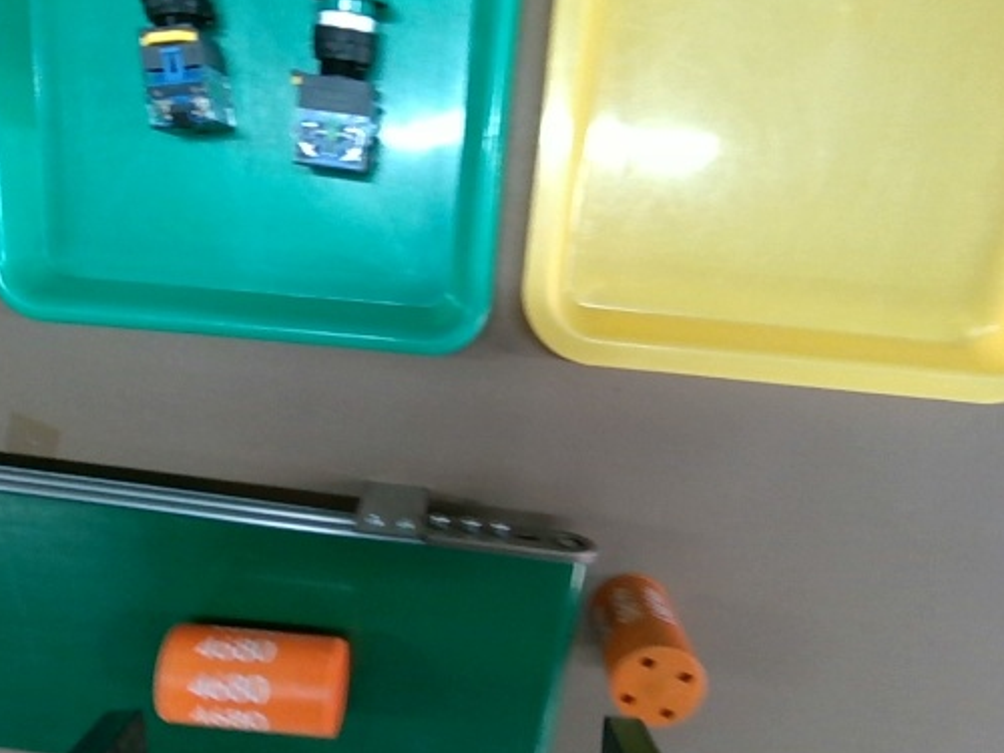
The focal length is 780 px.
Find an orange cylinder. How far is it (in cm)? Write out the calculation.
Pixel: (237, 679)
Endpoints: (155, 670), (347, 689)
Apparent span = √((347 - 155)² + (689 - 670)²) = 193 px
Physical span ≈ 8.9 cm
Depth = focal length · physical span / apparent span = 780 · 8.9 / 193 = 36.0 cm
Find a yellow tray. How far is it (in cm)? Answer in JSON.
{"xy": [804, 177], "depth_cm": 37.2}
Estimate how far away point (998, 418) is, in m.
0.400
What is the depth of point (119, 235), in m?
0.398
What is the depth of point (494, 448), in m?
0.421
